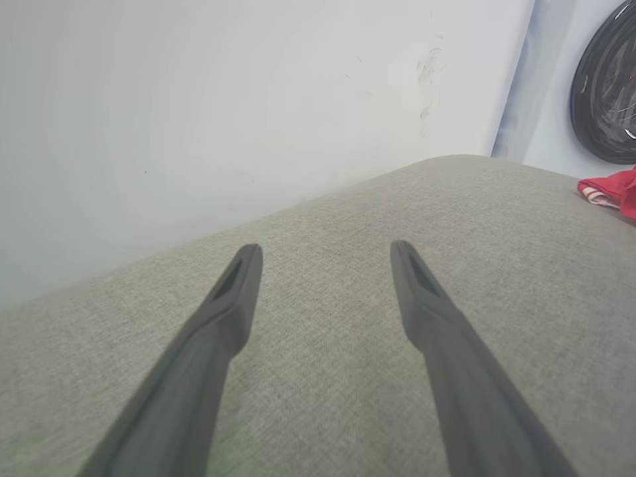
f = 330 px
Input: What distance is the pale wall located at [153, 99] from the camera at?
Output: 332 mm
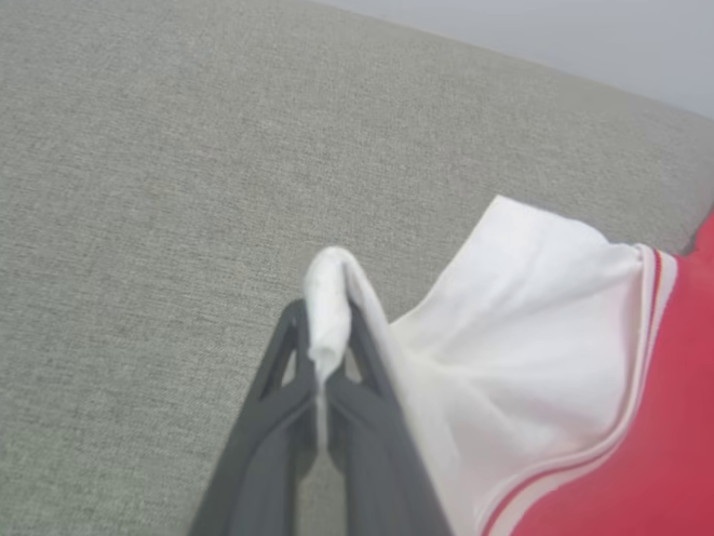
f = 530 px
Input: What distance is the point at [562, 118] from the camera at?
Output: 363 mm
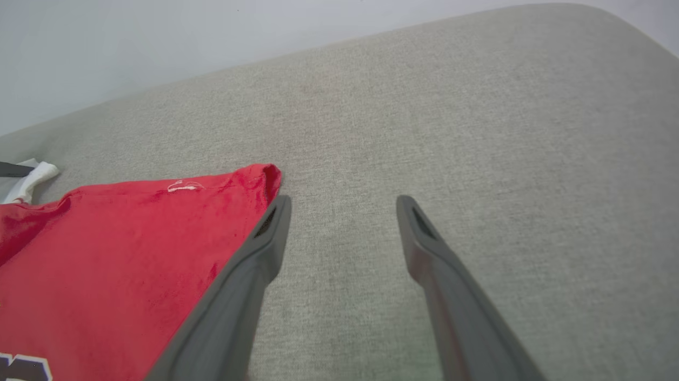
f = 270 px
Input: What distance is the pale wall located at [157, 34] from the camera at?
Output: 440 mm
